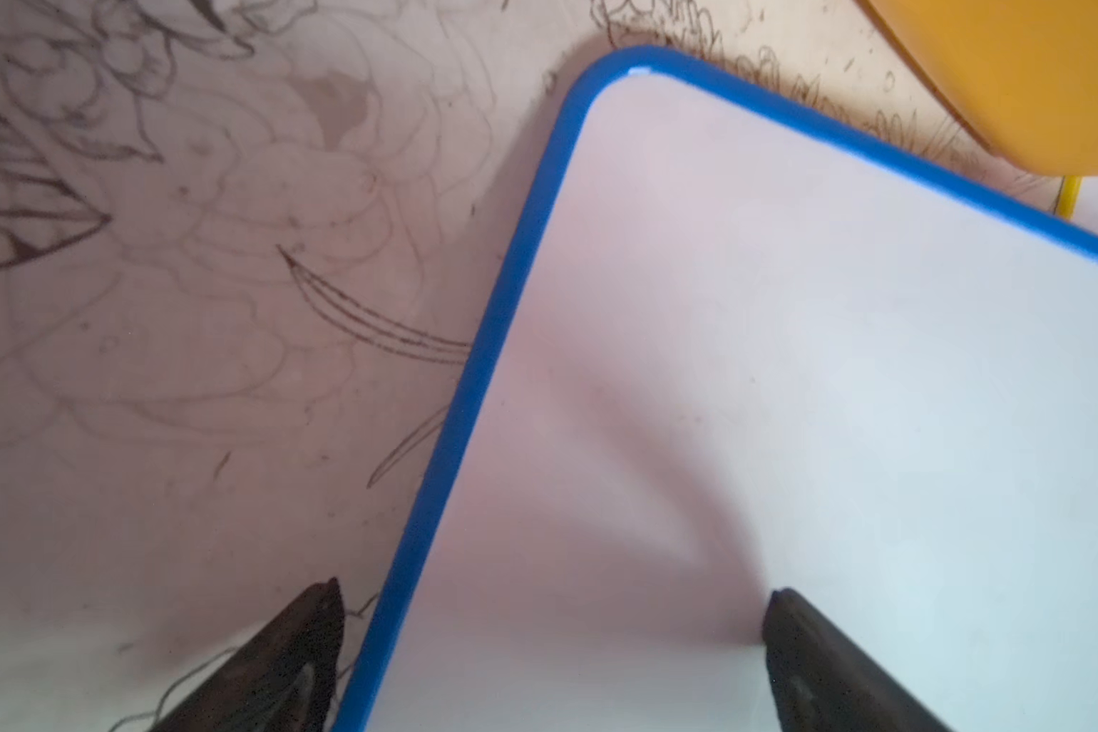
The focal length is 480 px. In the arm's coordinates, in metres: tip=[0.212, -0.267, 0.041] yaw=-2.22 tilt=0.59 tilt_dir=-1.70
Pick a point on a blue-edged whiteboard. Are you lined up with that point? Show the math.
Blue-edged whiteboard: at (813, 374)
Where the gripper would land: (501, 543)
Offset right in the image: about 0.055 m
Offset up in the image: about 0.042 m
Image right, in the arm's axes = (cos(yaw), sin(yaw)) = (cos(-2.22), sin(-2.22)) = (-0.605, -0.797)
Image up, in the arm's axes = (-sin(yaw), cos(yaw)) = (0.797, -0.605)
Move = offset right * image right + offset up * image up = 0.055 * (-0.605, -0.797) + 0.042 * (0.797, -0.605) = (0.000, -0.069) m
New position = tip + move = (0.212, -0.267) + (0.000, -0.069) = (0.212, -0.336) m
Length of the move = sqrt(0.000^2 + (-0.069)^2) = 0.069 m
Lined up (within 0.02 m)? 0.069 >= 0.02, so no
